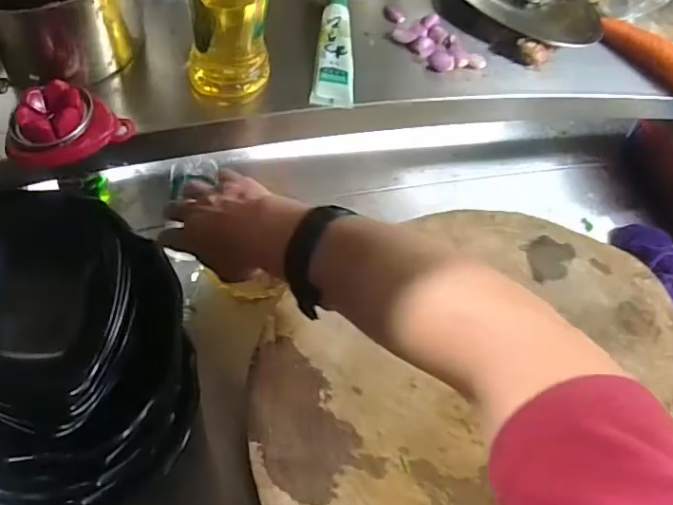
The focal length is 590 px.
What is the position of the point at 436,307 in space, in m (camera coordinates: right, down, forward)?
(0.054, 0.029, 0.312)

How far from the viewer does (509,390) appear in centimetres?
26.9

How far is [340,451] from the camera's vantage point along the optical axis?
1.566 feet

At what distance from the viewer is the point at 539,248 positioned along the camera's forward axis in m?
0.626

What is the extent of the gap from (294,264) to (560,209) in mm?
622

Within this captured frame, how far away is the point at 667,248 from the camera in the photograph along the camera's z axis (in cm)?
83.1

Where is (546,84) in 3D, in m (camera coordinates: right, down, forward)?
(0.230, -0.181, 0.583)

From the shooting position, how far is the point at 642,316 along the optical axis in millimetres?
609

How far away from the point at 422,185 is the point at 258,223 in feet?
1.495

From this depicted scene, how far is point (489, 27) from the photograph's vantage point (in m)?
0.572

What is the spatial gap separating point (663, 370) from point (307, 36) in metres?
0.517

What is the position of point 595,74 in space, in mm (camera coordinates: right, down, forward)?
(298, -203, 595)

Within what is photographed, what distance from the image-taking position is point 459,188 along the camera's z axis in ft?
2.851

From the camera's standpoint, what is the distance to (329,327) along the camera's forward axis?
21.20 inches

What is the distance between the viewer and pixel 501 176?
2.994 ft
